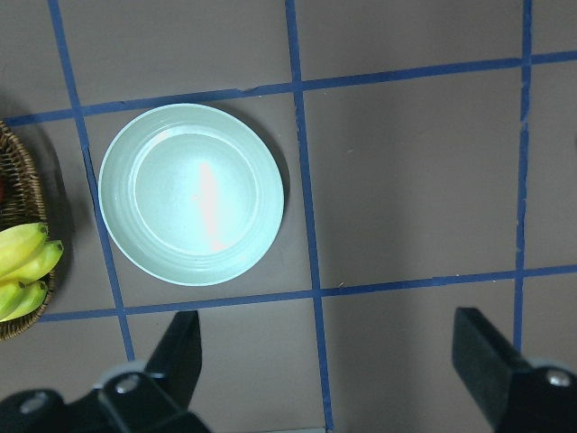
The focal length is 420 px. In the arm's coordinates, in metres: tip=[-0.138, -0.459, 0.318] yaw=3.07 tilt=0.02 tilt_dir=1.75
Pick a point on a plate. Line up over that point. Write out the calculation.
Plate: at (191, 198)
Where the gripper would land: (310, 184)
Offset right in the picture: about -0.133 m
Offset up in the picture: about -0.012 m
Picture right, in the arm's axes = (cos(yaw), sin(yaw)) = (cos(3.07), sin(3.07)) = (-0.997, 0.072)
Picture up, in the arm's axes = (-sin(yaw), cos(yaw)) = (-0.072, -0.997)
Move = offset right * picture right + offset up * picture up = -0.133 * (-0.997, 0.072) + (-0.012) * (-0.072, -0.997) = (0.133, 0.002) m
Target = tip + move = (-0.138, -0.459) + (0.133, 0.002) = (-0.005, -0.457) m
Distance to move = sqrt(0.133^2 + 0.002^2) = 0.133 m
Lined up already (within 0.02 m)? 0.133 >= 0.02, so no
